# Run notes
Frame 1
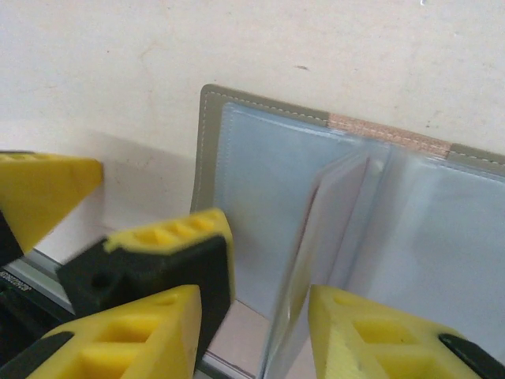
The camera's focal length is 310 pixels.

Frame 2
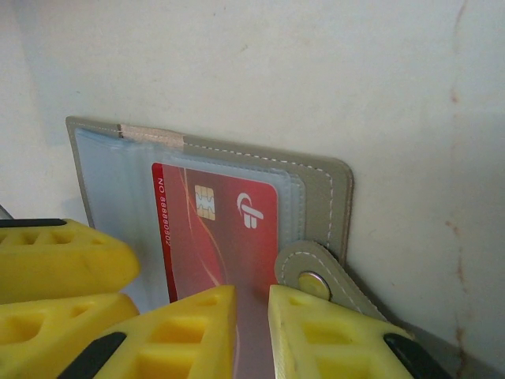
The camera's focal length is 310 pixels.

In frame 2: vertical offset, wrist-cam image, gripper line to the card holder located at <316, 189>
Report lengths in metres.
Up by 0.038 m.
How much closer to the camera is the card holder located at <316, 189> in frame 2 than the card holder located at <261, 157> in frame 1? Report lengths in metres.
0.061 m.
